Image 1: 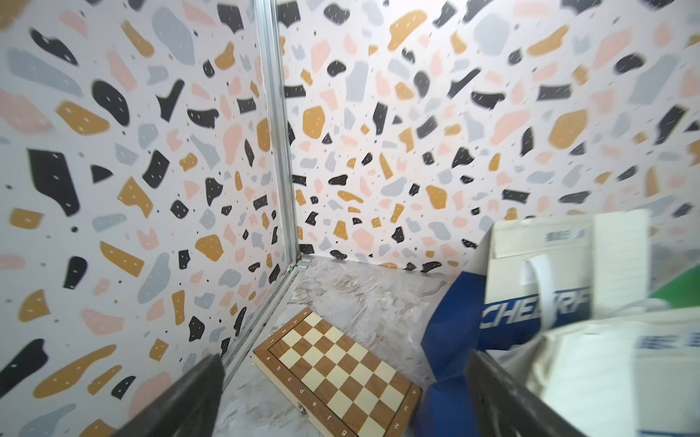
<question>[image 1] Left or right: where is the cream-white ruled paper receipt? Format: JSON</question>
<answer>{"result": "right"}</answer>
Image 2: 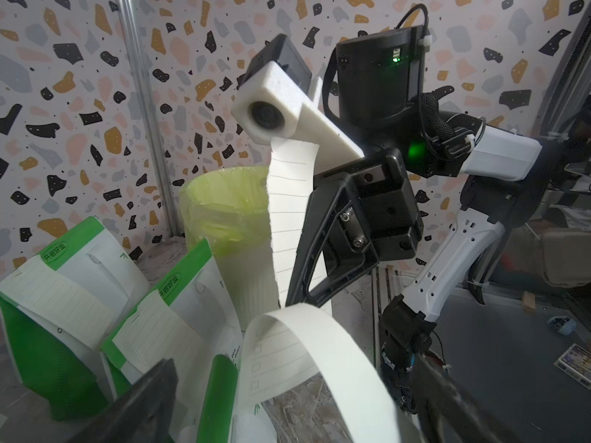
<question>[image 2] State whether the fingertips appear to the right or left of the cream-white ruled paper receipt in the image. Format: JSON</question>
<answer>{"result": "right"}</answer>
